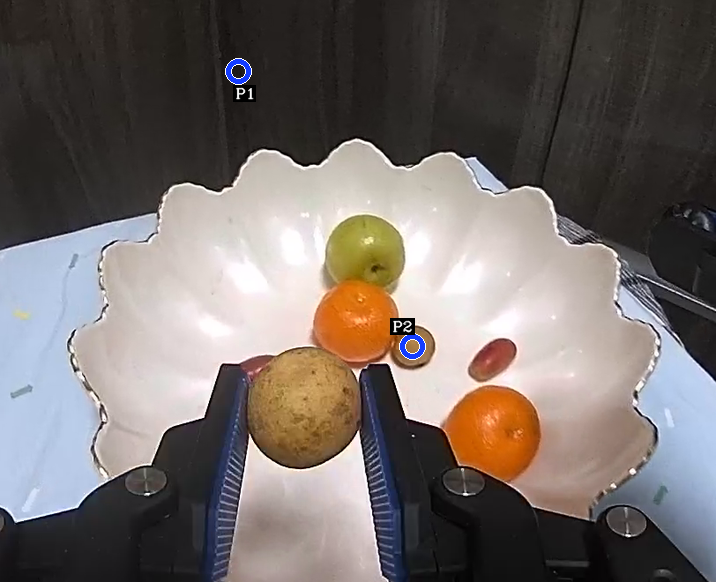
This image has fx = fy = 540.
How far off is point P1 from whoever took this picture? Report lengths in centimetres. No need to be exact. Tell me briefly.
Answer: Somewhere near 58 centimeters.
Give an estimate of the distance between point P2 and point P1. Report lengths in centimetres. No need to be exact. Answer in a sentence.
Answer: I get 43 centimeters.
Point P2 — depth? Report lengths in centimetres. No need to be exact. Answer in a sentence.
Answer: Point P2 sits about 29 centimeters away.
